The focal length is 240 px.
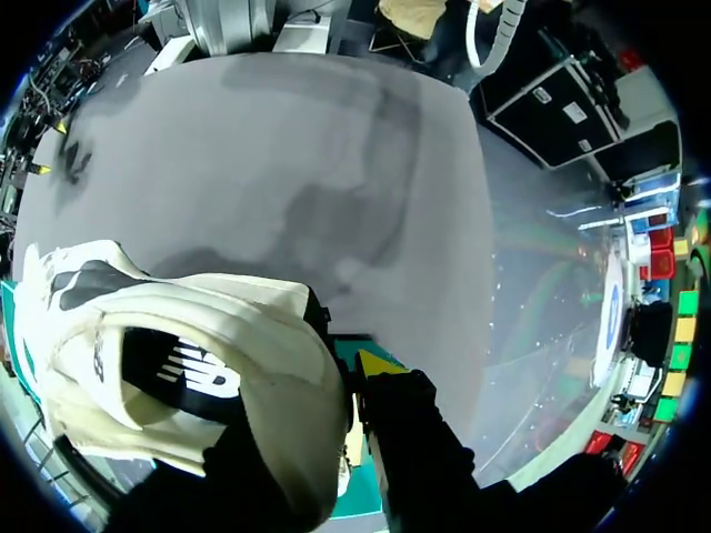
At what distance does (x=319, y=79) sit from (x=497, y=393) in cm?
198.3

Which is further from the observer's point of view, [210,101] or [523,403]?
[523,403]

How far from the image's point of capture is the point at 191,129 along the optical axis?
32.7cm

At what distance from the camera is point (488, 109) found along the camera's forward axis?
1.29 meters

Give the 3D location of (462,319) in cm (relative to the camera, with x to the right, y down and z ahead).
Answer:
(22.9, 10.6, 42.1)

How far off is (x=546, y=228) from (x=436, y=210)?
1.94 meters

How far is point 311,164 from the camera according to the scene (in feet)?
1.23

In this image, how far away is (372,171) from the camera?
0.40 metres

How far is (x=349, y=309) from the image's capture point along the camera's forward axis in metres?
0.37

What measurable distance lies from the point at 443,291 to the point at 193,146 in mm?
549

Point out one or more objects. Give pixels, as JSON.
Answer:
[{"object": "heel collar", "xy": [189, 334]}]

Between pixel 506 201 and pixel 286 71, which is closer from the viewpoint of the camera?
pixel 286 71

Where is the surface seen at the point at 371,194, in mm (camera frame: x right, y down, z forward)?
(41, -123, 393)

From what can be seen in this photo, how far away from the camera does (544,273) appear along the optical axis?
1457 mm

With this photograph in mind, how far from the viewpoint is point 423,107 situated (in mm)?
431

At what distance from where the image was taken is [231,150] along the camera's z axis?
1.132 feet

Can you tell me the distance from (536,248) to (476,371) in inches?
64.75

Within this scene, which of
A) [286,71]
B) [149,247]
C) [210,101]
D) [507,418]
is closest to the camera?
[149,247]
